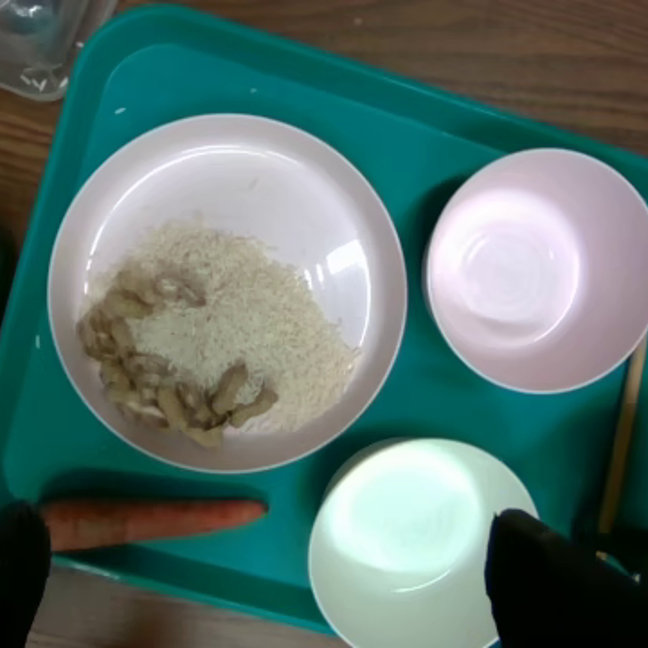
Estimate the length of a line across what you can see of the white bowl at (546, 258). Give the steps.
True size ~ 12.0 cm
Opposite edges: (543, 150), (543, 391)
Size in pixels = 391 - 150 = 241 px
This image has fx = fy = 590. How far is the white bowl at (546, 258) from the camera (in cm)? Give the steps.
Distance = focal length * true size / size in pixels = 590 * 12.0 / 241 = 29.4 cm
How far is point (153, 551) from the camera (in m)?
0.329
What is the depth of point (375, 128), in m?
0.320
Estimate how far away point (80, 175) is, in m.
0.311
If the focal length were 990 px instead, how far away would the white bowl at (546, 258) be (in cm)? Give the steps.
Distance = focal length * true size / size in pixels = 990 * 12.0 / 241 = 49.3 cm
